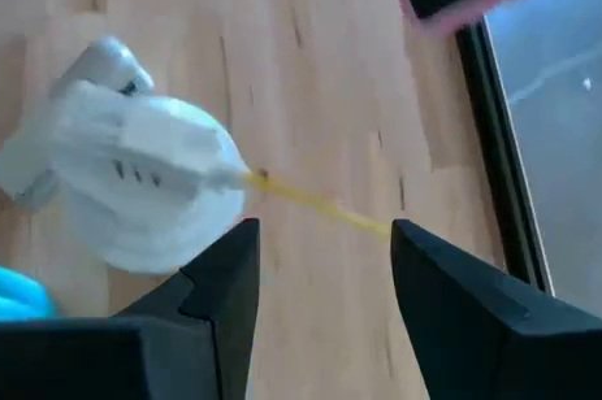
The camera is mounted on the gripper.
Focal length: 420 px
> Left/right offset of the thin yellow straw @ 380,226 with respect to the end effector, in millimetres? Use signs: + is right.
+59
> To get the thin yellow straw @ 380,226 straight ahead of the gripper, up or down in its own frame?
down
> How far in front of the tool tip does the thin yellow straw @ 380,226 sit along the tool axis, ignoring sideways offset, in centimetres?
21.2
